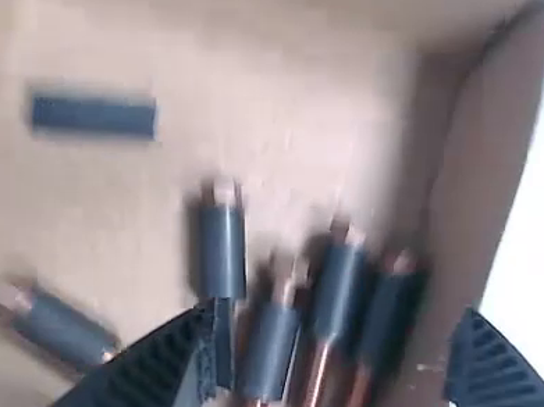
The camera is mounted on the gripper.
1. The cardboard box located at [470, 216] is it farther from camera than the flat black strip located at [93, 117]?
nope
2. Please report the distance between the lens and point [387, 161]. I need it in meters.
0.251 m
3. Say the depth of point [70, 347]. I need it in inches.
8.8 in
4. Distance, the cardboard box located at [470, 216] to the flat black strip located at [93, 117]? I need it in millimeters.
145 mm
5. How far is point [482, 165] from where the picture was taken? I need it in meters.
0.217 m
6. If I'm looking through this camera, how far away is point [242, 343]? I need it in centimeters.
23.4 cm
